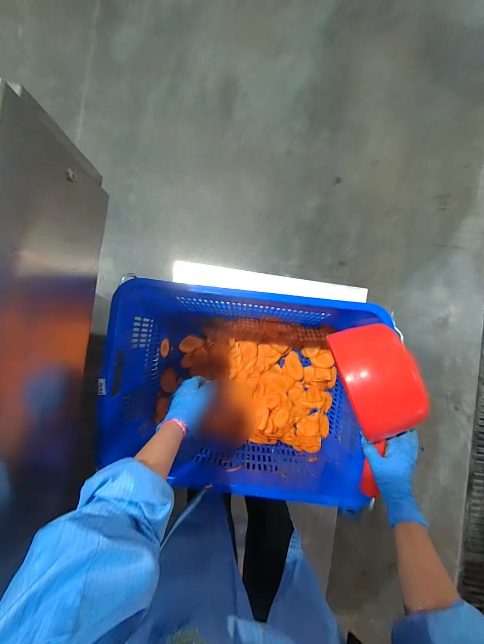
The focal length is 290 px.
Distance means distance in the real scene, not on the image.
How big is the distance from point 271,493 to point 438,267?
1.919 meters

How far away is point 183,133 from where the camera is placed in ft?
6.790

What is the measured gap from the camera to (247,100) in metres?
2.154

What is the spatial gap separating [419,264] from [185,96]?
210.0cm

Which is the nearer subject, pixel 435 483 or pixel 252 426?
pixel 252 426

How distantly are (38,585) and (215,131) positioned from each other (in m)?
2.401

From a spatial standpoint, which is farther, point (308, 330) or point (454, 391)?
point (454, 391)

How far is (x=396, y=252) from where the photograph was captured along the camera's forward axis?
1.911 m

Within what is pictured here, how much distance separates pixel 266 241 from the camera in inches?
82.73

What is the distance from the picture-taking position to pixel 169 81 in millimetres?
2217

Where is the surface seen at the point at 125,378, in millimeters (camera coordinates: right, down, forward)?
(-279, 137, 685)

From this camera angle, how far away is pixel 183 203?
81.88 inches

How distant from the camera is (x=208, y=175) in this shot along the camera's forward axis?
6.783 feet

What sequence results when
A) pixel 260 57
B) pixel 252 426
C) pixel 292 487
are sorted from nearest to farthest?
pixel 292 487, pixel 252 426, pixel 260 57

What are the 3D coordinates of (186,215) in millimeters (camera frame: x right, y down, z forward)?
(-399, -761, 2090)

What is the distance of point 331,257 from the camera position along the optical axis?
6.432ft

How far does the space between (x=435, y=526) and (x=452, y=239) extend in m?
1.960

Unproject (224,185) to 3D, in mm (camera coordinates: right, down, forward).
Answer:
(-128, -971, 2094)

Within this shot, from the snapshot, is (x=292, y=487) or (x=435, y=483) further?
(x=435, y=483)

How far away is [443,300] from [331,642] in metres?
1.997

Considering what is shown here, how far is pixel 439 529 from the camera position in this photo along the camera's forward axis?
182.6cm

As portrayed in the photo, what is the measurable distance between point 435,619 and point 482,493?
231.6 centimetres

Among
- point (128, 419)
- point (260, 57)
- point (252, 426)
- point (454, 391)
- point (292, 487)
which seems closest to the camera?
point (292, 487)
